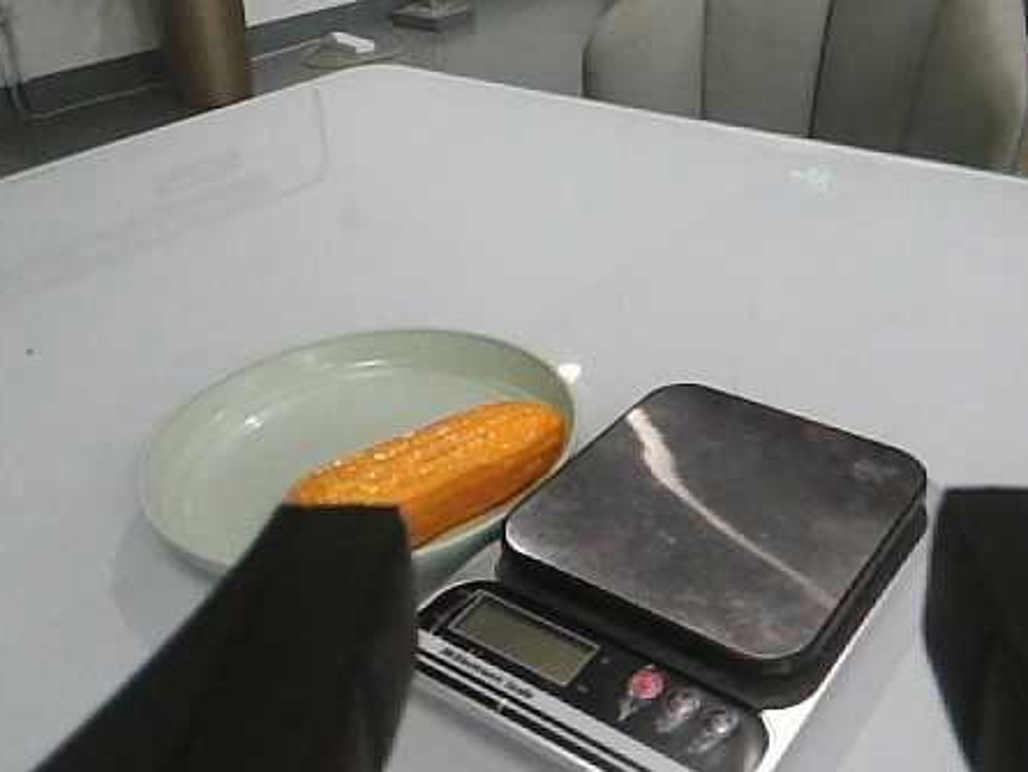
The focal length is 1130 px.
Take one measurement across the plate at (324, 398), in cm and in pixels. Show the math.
Real span: about 19.4 cm
Edge pixels: (142, 500), (538, 360)
Span in pixels = sqrt((538 - 142)^2 + (500 - 360)^2) = 420 px
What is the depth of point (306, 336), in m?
0.68
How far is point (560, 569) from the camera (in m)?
0.43
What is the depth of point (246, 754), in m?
0.08
